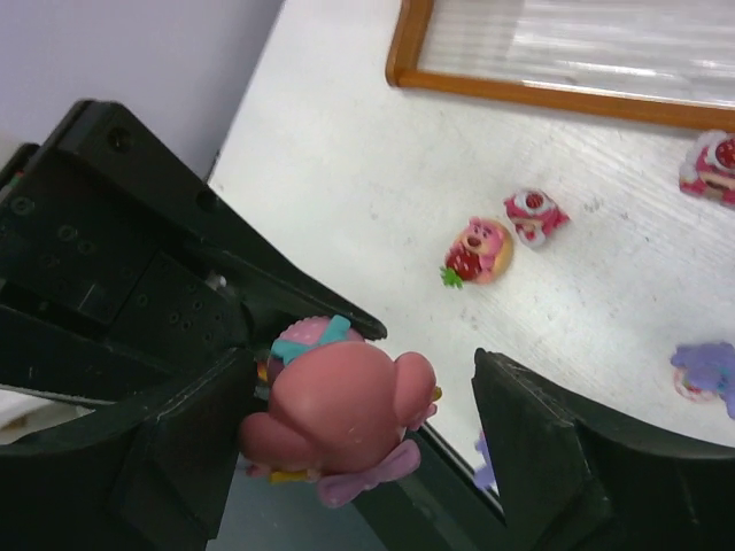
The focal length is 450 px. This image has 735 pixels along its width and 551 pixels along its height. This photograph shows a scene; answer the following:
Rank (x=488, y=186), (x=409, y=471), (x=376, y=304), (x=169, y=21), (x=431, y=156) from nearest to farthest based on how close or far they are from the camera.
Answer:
(x=409, y=471)
(x=488, y=186)
(x=431, y=156)
(x=376, y=304)
(x=169, y=21)

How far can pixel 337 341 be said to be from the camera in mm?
140

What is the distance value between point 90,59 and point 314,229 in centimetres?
32.8

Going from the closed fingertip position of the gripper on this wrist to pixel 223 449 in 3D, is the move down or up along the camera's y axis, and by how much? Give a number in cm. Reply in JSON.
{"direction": "down", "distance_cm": 2.7}

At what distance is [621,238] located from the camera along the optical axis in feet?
1.205

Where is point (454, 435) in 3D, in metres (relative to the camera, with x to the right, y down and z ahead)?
(0.090, 0.164, 0.457)

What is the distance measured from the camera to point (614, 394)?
1.220 feet

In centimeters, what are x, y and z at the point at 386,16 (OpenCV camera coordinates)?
(2.3, -28.3, 49.4)

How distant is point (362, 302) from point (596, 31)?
34.1 centimetres

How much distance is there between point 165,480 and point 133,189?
95 mm

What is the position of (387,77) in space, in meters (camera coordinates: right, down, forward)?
(0.023, -0.199, 0.457)

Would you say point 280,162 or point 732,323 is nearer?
point 732,323

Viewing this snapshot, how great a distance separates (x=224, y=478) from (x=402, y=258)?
1.266 feet

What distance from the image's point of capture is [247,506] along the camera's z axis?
570 millimetres

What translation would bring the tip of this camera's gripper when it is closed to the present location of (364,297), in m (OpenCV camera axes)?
(0.002, 0.009, 0.369)

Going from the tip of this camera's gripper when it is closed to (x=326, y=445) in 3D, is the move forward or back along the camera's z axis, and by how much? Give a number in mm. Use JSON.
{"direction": "back", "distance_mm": 29}

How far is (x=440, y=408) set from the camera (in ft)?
1.525

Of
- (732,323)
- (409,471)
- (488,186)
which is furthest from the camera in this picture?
(488,186)

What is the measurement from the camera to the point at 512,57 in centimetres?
41.5

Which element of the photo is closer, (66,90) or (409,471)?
(409,471)

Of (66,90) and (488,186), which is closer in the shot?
(488,186)

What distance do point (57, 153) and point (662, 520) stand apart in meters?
0.166

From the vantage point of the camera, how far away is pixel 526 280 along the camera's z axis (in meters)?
0.412

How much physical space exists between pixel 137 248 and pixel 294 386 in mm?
83

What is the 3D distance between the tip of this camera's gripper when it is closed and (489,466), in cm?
26.7

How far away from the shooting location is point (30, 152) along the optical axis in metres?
0.141

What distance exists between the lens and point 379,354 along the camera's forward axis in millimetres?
134
